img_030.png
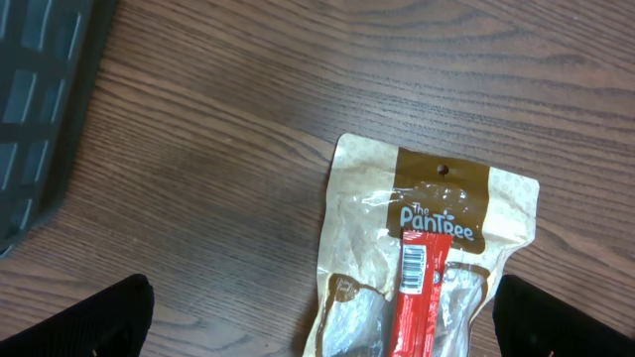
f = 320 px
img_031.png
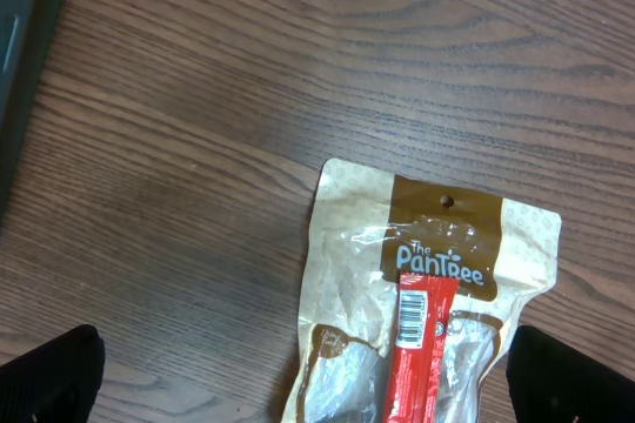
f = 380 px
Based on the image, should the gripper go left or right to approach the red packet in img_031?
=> right
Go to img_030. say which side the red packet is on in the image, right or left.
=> right
